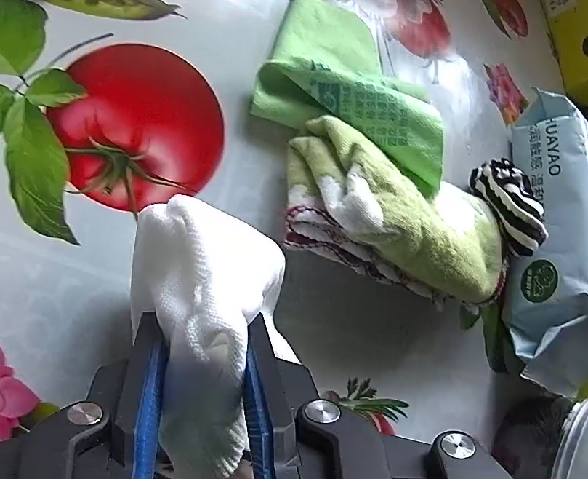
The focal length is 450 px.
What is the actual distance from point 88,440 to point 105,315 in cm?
7.7

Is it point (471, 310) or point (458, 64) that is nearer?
point (471, 310)

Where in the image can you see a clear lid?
[571, 453]

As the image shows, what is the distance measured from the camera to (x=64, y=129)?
139mm

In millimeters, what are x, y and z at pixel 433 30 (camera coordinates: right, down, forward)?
(95, -129, 255)

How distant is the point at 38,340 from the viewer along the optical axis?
0.419ft

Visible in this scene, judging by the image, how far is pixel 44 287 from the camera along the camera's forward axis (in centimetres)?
13.1

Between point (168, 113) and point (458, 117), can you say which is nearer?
point (168, 113)

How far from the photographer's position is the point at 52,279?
0.133 metres

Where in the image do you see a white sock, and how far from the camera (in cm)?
(200, 301), 9.6 cm

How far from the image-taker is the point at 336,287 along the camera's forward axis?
0.618ft

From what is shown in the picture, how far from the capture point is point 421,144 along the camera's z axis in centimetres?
17.6

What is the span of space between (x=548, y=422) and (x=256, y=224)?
210 mm

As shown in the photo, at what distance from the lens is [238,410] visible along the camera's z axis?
10.0cm

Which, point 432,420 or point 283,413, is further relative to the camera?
point 432,420

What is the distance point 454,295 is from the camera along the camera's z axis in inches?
7.35

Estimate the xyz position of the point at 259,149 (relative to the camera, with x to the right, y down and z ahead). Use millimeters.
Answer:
(-13, -36, 178)

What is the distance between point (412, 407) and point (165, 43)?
20.0 centimetres

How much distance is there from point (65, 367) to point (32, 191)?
0.202 feet
